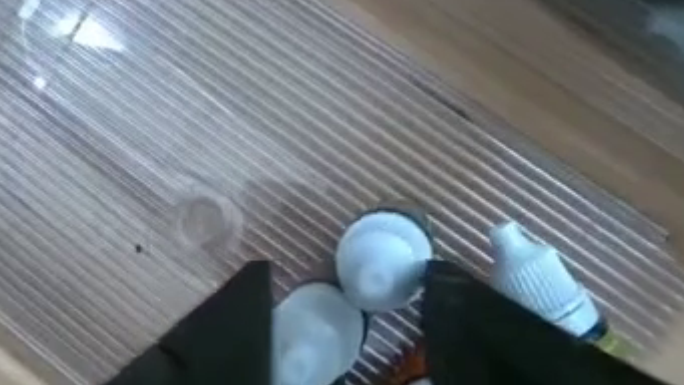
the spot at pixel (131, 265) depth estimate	7 inches
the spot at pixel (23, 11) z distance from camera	6 inches
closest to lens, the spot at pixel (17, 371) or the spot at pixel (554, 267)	the spot at pixel (554, 267)
